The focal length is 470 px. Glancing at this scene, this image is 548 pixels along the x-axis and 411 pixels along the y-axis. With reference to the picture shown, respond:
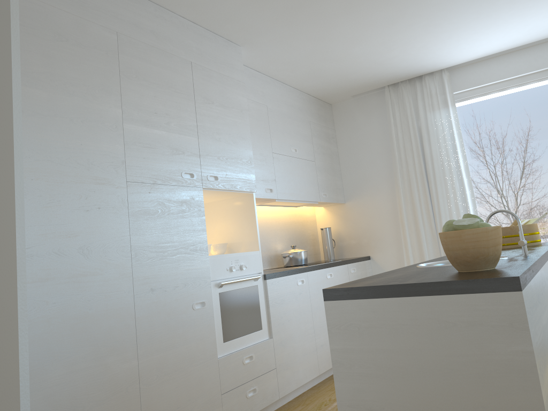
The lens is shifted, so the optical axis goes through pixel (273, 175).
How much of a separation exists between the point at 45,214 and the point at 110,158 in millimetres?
469

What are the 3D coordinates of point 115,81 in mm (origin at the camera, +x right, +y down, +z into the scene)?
(-859, -511, 2573)

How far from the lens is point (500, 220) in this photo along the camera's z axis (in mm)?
4507

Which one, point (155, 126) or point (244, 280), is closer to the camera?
point (155, 126)

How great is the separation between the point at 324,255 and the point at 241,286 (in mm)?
2120

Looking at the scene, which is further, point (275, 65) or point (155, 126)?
point (275, 65)

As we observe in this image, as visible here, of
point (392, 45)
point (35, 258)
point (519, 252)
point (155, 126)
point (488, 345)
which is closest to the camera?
point (488, 345)

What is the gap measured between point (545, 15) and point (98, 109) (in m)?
3.47

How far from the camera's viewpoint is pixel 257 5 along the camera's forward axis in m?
3.12

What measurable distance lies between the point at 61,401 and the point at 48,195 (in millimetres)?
883

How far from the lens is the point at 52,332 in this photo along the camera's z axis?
6.63 feet

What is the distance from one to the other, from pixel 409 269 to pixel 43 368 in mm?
1593

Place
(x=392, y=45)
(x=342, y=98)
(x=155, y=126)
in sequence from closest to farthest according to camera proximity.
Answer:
(x=155, y=126)
(x=392, y=45)
(x=342, y=98)

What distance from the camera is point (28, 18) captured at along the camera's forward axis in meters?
2.20

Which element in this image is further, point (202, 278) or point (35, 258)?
point (202, 278)

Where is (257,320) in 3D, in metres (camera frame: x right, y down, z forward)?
(-0.11, 1.00, 3.27)

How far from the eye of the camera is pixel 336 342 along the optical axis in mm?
1549

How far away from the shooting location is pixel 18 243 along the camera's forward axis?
3.31ft

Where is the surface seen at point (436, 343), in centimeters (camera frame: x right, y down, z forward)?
(47, 49, 138)

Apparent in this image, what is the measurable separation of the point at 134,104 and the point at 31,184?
2.58ft

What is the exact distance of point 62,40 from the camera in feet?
7.66

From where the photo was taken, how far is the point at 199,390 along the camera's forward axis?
2669 mm

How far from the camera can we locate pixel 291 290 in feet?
12.0
